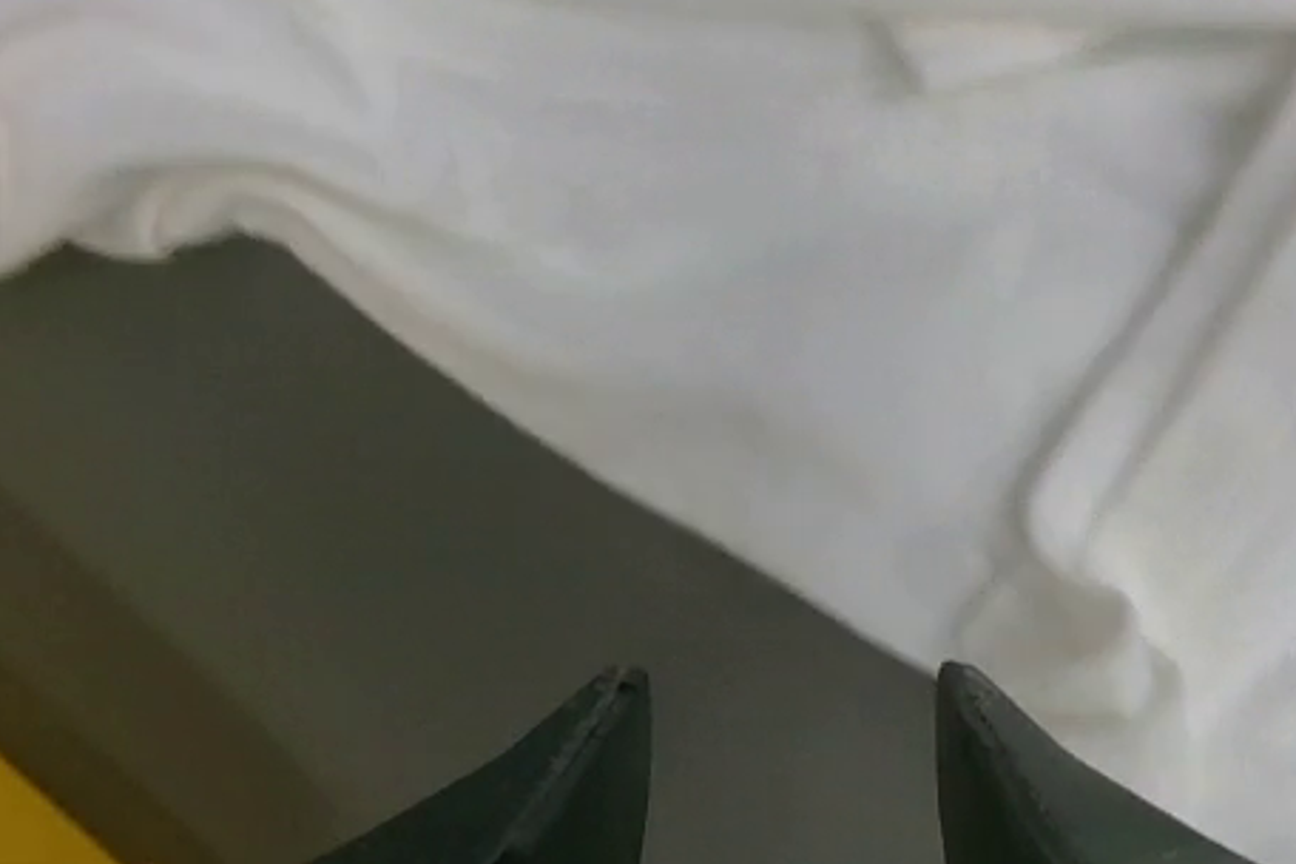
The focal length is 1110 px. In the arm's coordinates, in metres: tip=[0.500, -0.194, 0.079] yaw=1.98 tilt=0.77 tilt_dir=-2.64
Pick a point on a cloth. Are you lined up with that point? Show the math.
Cloth: at (1129, 277)
Where the gripper would land if it went straight down: (820, 626)
Gap right in the picture: about 0.053 m
Gap up in the picture: about 0.061 m
Picture right, in the arm's axes = (cos(yaw), sin(yaw)) = (cos(1.98), sin(1.98)) = (-0.398, 0.917)
Picture up, in the arm's axes = (-sin(yaw), cos(yaw)) = (-0.917, -0.398)
Move = gap right * picture right + gap up * picture up = 0.053 * (-0.398, 0.917) + 0.061 * (-0.917, -0.398) = (-0.077, 0.024) m
Target = tip + move = (0.500, -0.194) + (-0.077, 0.024) = (0.423, -0.170) m
Distance to move = sqrt((-0.077)^2 + 0.024^2) = 0.081 m
Lined up (within 0.02 m)? 0.081 >= 0.02, so no
